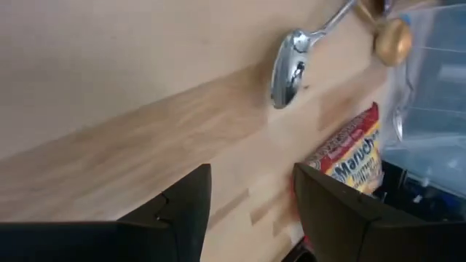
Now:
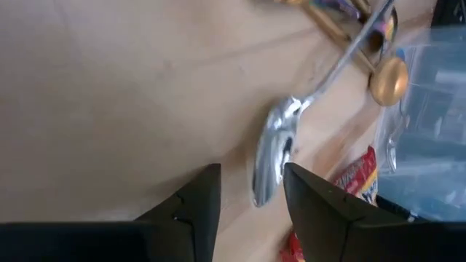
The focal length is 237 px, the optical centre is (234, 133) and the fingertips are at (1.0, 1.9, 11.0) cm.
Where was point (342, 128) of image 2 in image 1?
[348, 81]
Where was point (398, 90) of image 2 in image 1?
[402, 51]
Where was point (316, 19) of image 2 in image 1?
out of view
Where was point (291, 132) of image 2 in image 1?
[304, 56]
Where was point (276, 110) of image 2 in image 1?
[290, 34]
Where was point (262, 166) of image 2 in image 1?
[279, 77]
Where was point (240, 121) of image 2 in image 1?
[258, 44]
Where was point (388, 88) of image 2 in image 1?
[392, 47]
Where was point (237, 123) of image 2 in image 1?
[255, 45]
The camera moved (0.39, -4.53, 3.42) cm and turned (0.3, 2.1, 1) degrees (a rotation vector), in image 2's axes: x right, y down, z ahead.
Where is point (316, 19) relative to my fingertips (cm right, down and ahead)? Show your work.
In image 1: out of view, so can't triangulate
Depth by eye ≈ 13.6 cm
Right of the camera = (x − centre x) × depth ÷ focal length = (316 − 234) × 13.6 ÷ 237 = 4.7 cm
Down from the camera = (y − centre y) × depth ÷ focal length = (19 − 133) × 13.6 ÷ 237 = -6.5 cm
From the fingertips = (right, down, depth) − fingertips = (4.7, -6.5, 13.6) − (1.0, 1.9, 11.0) = (3.7, -8.4, 2.6) cm
Between the fingers? no
